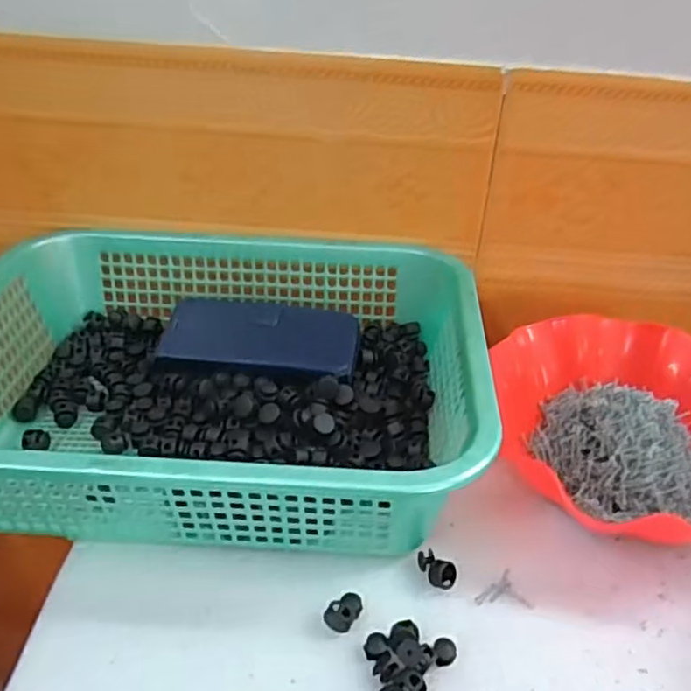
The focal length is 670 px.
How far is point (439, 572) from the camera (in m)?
0.419
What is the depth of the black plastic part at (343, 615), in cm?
40.0
